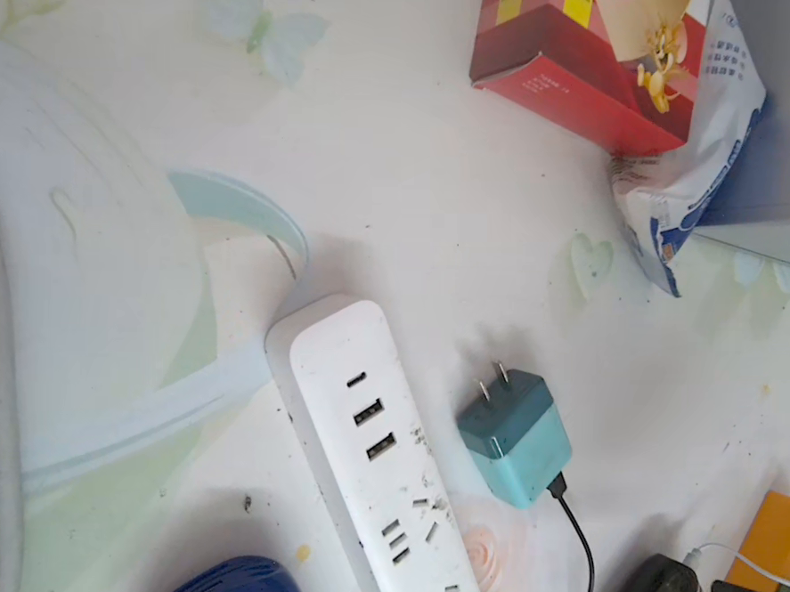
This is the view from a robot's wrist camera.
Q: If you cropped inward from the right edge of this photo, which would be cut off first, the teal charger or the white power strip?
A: the teal charger
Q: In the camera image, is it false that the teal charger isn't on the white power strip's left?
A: no
